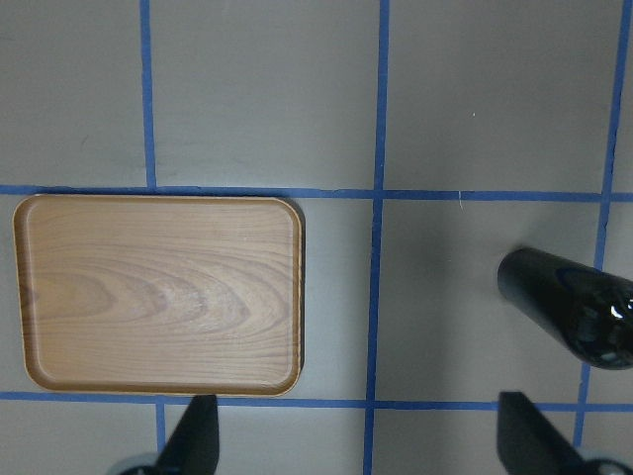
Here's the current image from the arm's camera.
Operator: Is the bottle sitting left or right of the fingertips?
Robot: right
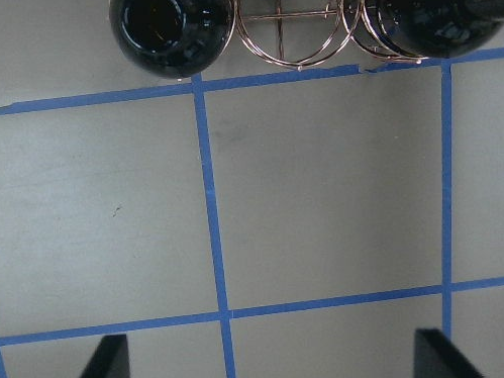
Operator: Is the bottle located at (x=172, y=7) sitting left or right of the fingertips?
Robot: left
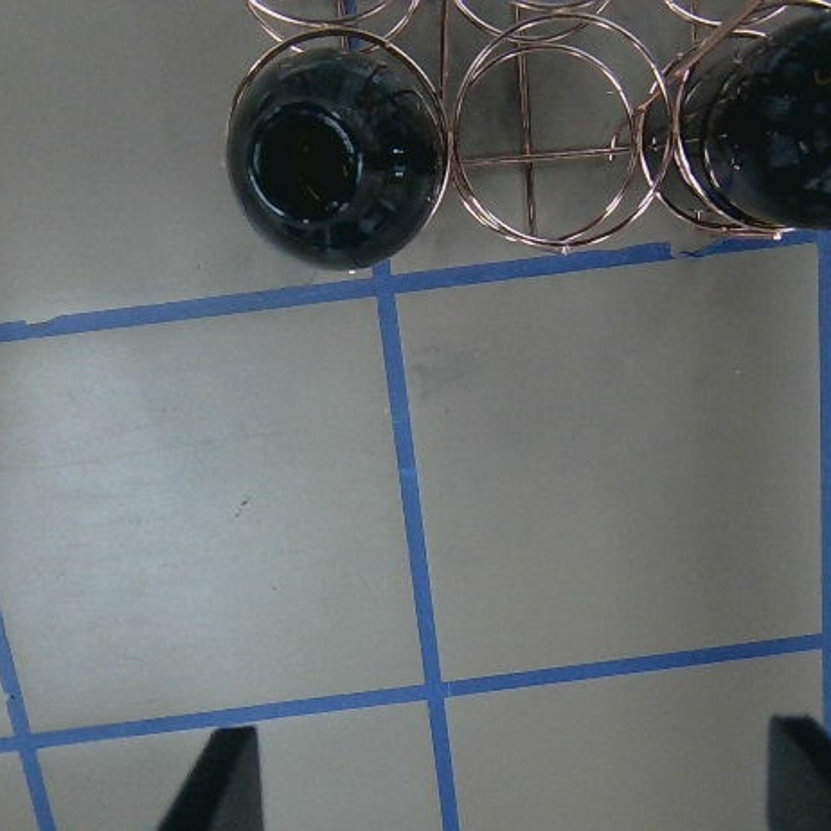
Operator: Is the bottle located at (x=337, y=142) sitting left or right of the fingertips?
Robot: left
